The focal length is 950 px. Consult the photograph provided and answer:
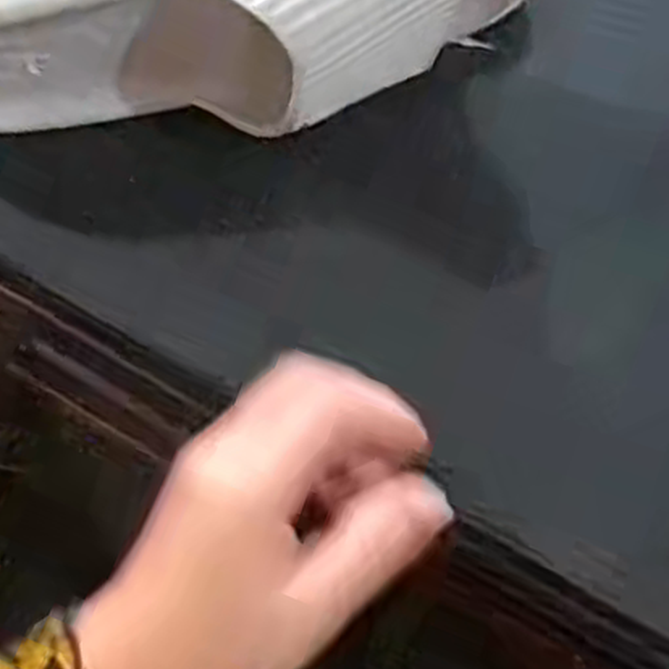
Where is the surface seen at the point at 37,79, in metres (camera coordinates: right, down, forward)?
(-0.131, -0.112, 0.404)

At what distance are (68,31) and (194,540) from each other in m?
0.226

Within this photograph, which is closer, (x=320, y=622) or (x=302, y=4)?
(x=320, y=622)

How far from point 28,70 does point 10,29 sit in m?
0.027

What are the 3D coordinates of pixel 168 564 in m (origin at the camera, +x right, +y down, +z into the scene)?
(-0.050, 0.069, 0.286)

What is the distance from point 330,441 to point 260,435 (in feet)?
0.071

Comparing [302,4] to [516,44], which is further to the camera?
[516,44]

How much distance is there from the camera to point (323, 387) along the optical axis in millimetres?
312

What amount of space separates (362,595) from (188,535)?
0.055 meters

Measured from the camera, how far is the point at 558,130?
0.629m

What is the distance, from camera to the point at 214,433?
301 millimetres

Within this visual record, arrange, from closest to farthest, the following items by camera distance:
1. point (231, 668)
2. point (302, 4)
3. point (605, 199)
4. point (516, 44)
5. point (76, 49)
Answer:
point (231, 668) < point (302, 4) < point (76, 49) < point (516, 44) < point (605, 199)

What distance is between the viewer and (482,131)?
2.109 feet

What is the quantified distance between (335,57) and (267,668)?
0.224 metres

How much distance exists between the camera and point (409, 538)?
297 millimetres

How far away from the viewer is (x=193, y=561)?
285mm

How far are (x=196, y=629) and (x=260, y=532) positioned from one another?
33mm

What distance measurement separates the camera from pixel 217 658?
281 mm

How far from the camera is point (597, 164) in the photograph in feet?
2.050

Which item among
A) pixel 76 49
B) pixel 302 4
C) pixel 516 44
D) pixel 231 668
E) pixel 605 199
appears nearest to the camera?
pixel 231 668

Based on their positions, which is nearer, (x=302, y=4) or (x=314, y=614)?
(x=314, y=614)

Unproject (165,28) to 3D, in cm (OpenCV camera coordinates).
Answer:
(-7.8, -14.1, 42.7)

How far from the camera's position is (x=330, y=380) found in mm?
315
